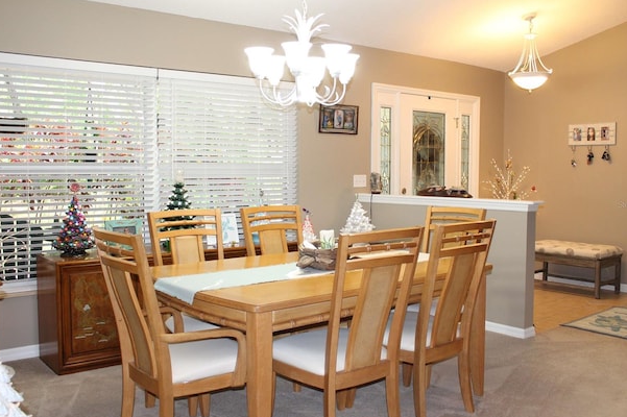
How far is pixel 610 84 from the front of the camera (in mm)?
6328

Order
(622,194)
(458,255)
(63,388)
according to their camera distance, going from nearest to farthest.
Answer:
(458,255), (63,388), (622,194)

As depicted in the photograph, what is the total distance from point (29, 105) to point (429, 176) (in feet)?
12.8

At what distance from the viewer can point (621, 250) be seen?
619 cm

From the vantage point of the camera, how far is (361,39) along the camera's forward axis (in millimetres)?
5532

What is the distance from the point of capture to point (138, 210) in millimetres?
4560

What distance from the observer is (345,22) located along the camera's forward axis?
5100 mm

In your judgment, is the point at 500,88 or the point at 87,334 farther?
the point at 500,88

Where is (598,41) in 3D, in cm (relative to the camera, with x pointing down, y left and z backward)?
(-173, -295, -639)

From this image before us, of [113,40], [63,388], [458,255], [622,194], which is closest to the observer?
[458,255]

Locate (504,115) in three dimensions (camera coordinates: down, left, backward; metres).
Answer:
(-1.09, -2.23, -7.23)

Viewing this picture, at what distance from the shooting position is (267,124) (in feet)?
17.2

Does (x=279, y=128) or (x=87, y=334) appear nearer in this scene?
(x=87, y=334)

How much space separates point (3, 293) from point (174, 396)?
177 cm

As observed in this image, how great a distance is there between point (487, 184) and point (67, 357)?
494 centimetres

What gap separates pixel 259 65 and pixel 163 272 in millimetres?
1143

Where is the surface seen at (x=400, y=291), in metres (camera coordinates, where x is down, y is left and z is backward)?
(0.35, -0.37, -2.63)

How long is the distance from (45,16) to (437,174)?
405cm

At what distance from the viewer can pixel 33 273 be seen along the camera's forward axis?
163 inches

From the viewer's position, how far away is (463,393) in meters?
3.14

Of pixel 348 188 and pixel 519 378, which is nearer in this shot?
pixel 519 378

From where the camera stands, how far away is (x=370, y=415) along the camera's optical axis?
317cm

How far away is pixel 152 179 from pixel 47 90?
950 mm
